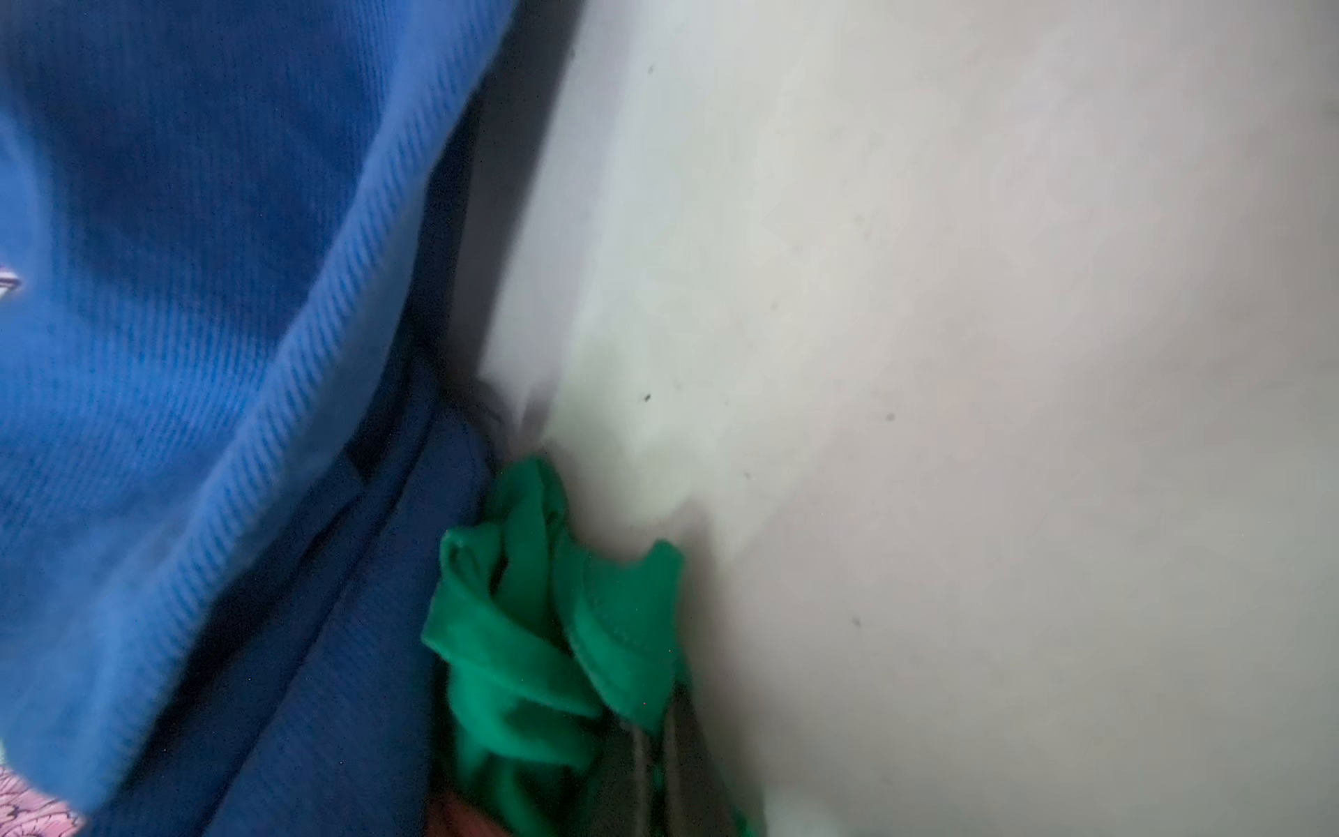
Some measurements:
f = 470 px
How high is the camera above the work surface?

7.0cm

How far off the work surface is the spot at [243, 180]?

6.1cm

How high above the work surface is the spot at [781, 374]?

0.0cm

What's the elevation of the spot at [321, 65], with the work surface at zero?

4.7cm

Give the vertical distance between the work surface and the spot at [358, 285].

5.2cm

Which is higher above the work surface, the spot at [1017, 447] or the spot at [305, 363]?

the spot at [305, 363]

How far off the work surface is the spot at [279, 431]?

6.4cm

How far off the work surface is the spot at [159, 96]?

7.0cm

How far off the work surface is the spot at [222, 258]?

6.6cm

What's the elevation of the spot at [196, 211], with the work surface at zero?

6.8cm

